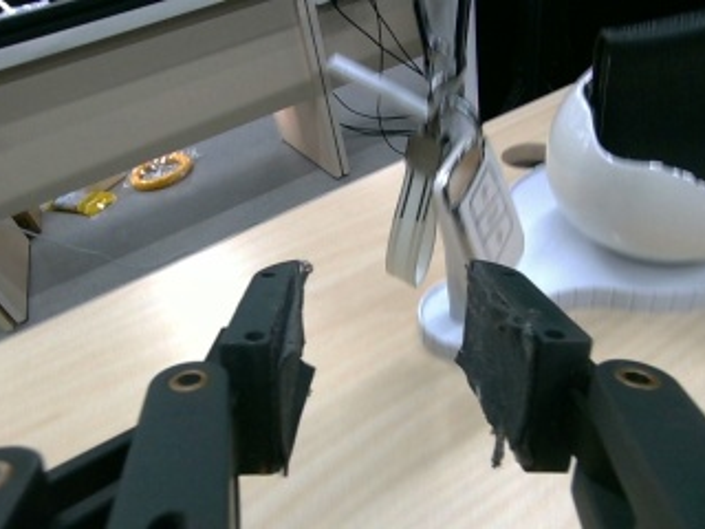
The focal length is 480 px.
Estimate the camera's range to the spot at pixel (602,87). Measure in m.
The camera is 0.250 m from the spot at pixel (602,87).
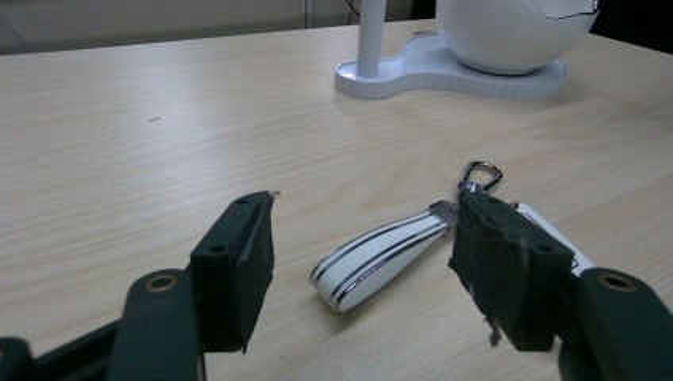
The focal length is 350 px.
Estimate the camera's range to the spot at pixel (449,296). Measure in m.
The camera is 0.151 m from the spot at pixel (449,296).
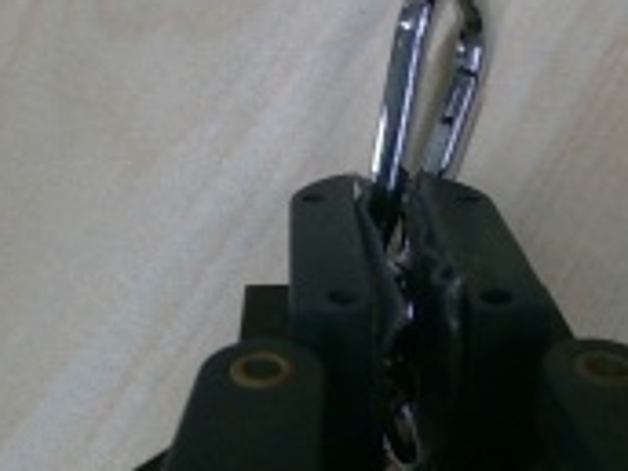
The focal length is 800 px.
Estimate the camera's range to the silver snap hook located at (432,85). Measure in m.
The camera is 0.106 m from the silver snap hook located at (432,85).
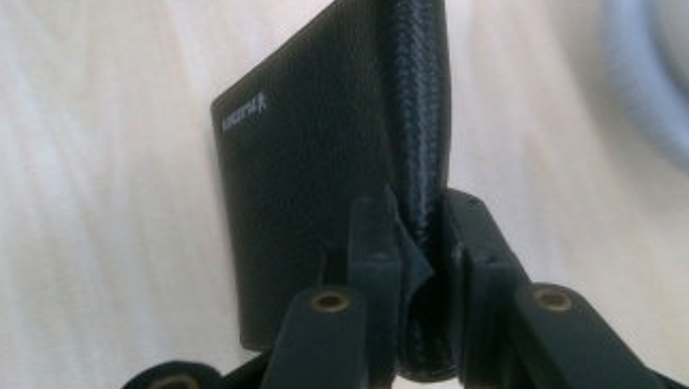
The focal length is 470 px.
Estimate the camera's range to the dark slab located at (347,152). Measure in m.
The camera is 0.111 m from the dark slab located at (347,152).
